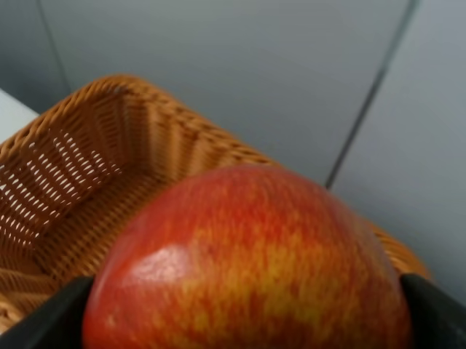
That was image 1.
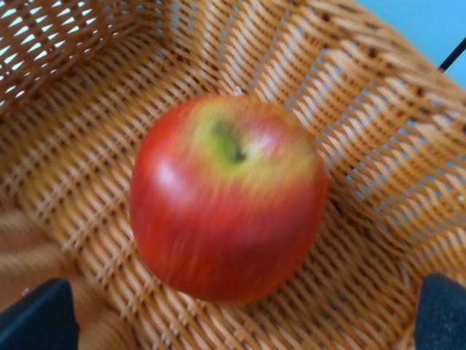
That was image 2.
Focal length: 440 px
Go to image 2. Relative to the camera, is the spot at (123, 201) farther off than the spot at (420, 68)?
yes

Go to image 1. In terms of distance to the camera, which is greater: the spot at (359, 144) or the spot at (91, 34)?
Of the spot at (359, 144) and the spot at (91, 34), the one farther from the camera is the spot at (91, 34).

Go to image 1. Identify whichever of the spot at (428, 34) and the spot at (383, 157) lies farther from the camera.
For the spot at (428, 34) versus the spot at (383, 157), the deeper object is the spot at (383, 157).

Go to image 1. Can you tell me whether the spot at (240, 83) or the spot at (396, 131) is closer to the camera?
Weighing the spot at (240, 83) against the spot at (396, 131) for camera distance, the nearer is the spot at (396, 131).

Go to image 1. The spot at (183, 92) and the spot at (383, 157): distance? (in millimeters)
The distance separating the spot at (183, 92) and the spot at (383, 157) is roughly 243 millimetres.

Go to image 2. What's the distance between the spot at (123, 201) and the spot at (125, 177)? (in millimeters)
From the spot at (123, 201) to the spot at (125, 177) it is 12 millimetres.

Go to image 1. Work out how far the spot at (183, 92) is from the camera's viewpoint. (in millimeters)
From where the picture was taken, the spot at (183, 92) is about 523 millimetres away.

